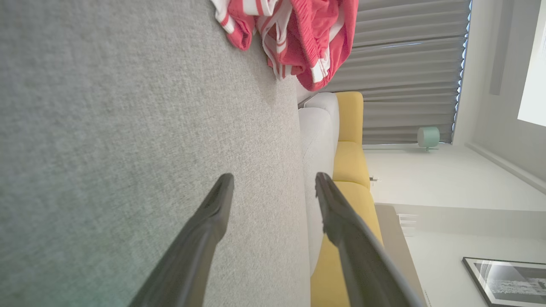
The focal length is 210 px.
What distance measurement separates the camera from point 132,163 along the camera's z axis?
93 millimetres

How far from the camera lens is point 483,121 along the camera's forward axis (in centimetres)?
289.5

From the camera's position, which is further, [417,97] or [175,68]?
[417,97]

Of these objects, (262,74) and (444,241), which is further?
(444,241)

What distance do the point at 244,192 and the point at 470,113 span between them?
419.5 cm

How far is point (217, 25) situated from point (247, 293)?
0.22 metres

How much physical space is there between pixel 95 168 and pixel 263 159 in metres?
0.14

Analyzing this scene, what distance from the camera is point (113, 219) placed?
0.285 feet

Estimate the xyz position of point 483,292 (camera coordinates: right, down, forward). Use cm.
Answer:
(143.2, 88.5, 132.8)

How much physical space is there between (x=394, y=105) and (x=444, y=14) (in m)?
1.36

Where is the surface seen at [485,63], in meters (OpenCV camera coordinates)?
(2.959, -1.397, 2.734)

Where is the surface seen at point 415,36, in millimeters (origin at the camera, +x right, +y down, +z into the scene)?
(2065, -1852, 2926)

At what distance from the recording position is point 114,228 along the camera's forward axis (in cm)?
8.7

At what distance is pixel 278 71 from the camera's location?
9.29 inches

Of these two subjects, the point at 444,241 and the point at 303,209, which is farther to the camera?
the point at 444,241

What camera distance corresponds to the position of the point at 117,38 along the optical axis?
0.08 metres

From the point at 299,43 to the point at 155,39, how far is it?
0.436 ft

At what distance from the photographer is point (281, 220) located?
26.0 cm

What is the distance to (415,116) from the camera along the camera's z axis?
130.36 inches

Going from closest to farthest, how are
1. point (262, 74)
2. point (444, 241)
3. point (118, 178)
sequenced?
point (118, 178) → point (262, 74) → point (444, 241)

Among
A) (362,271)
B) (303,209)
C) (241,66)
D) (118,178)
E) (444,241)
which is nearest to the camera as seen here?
(362,271)

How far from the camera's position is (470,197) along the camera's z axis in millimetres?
1891

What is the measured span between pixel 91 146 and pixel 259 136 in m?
0.14
